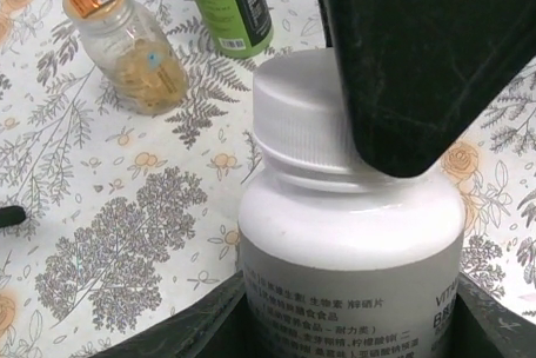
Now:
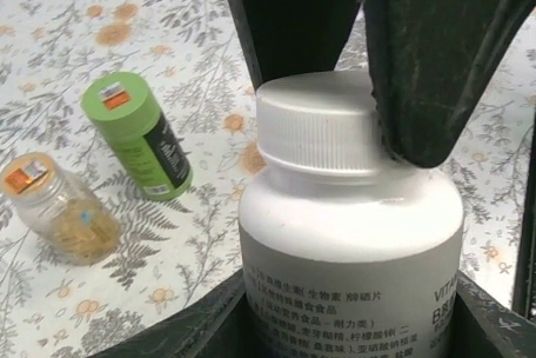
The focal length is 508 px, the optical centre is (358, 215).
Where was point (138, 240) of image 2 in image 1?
[205, 98]
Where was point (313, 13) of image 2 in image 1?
moved
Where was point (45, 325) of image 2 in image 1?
[102, 171]
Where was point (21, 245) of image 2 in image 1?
[85, 83]
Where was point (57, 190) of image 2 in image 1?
[125, 22]
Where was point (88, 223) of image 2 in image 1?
[156, 67]
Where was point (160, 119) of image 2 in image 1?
out of view
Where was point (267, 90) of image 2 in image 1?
moved
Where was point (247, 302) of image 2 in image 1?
on the gripper
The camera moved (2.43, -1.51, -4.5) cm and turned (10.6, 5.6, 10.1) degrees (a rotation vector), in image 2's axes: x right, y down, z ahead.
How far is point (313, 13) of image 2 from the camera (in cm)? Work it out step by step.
In image 1: it moved, so can't triangulate
Estimated depth ≈ 11.4 cm
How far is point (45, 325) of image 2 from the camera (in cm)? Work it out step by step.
In image 1: (102, 171)
Lens distortion: small
Without the rotation = (102, 171) rotated by (-10.6, -5.6, -10.1) degrees = (38, 318)
Shift in x = 38 - 45 = -7 px, too small to triangulate
Estimated depth ≈ 39.2 cm
